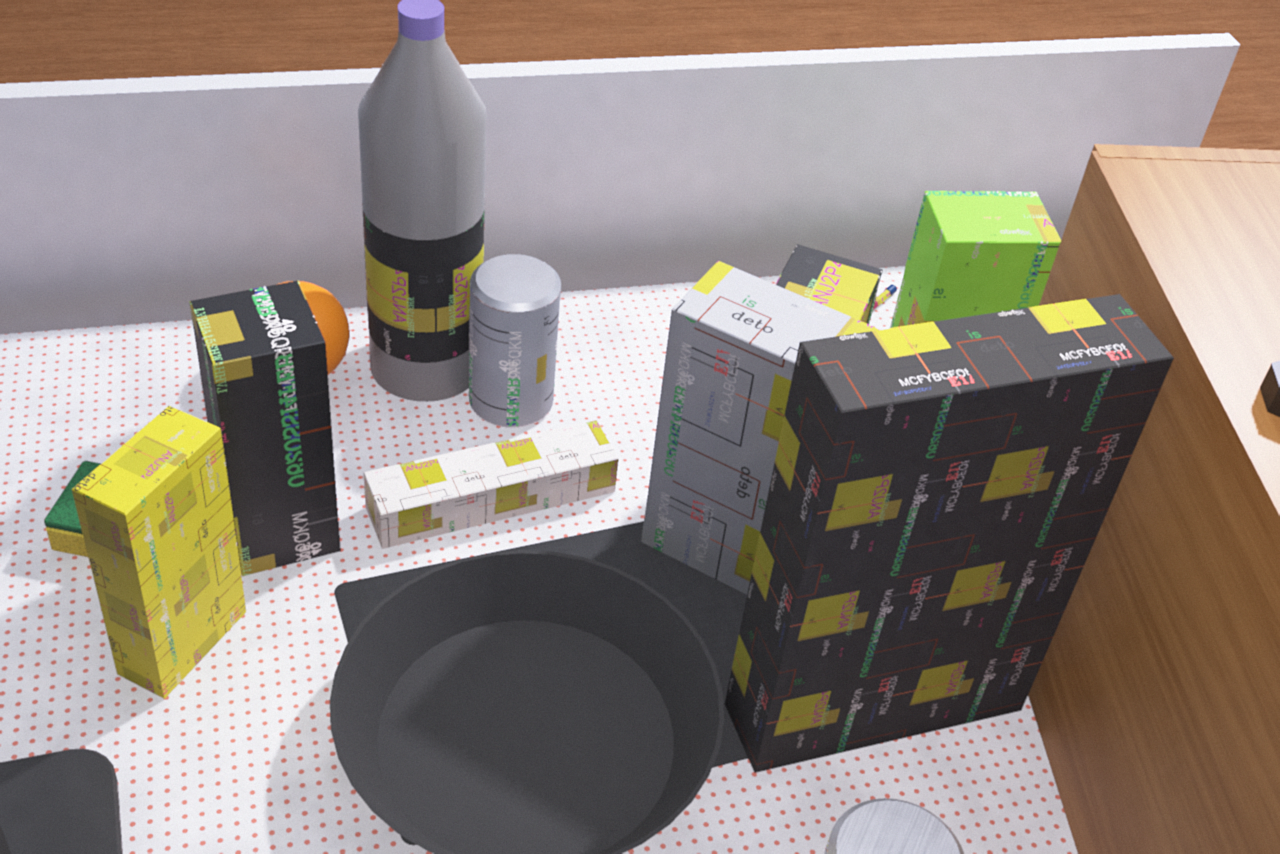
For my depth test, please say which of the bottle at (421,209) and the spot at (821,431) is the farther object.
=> The bottle at (421,209).
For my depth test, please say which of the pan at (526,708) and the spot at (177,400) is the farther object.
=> The spot at (177,400).
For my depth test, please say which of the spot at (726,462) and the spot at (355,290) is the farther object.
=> The spot at (355,290).
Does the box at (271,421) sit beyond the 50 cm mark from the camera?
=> Yep.
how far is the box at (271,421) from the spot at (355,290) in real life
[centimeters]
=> Around 37.4 cm.
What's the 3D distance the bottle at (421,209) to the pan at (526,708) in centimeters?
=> Around 35.0 cm.
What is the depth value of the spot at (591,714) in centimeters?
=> Around 97.0 cm.
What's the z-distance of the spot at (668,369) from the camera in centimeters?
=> Around 97.1 cm.
